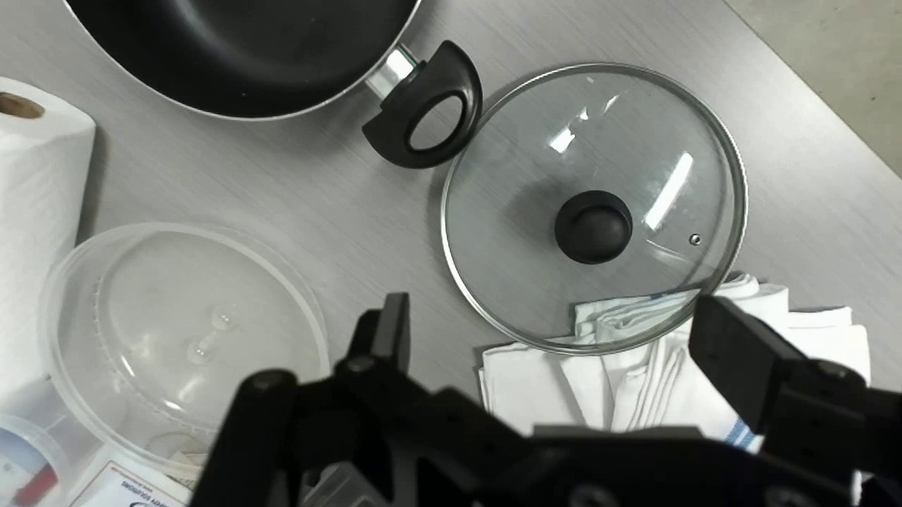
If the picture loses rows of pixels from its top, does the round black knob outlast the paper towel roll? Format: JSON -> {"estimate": "yes"}
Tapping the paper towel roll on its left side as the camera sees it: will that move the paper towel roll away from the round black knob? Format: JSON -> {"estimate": "no"}
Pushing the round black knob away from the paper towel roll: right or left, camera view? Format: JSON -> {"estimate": "right"}
